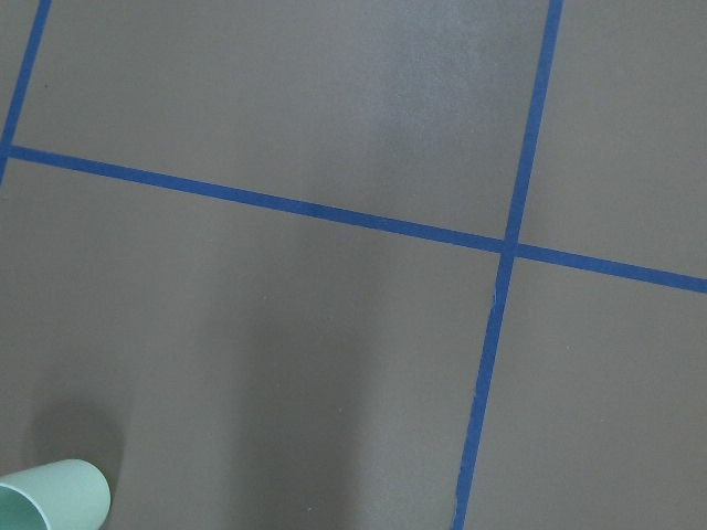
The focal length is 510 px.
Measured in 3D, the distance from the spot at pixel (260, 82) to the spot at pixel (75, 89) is 0.149 m.
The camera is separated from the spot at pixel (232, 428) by 0.375 m.
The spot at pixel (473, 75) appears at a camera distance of 0.385 m.
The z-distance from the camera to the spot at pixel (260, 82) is 0.395 m.
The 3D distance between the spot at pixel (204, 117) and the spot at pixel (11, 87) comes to 0.163 m.
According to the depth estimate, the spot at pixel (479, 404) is 0.366 m from the camera.
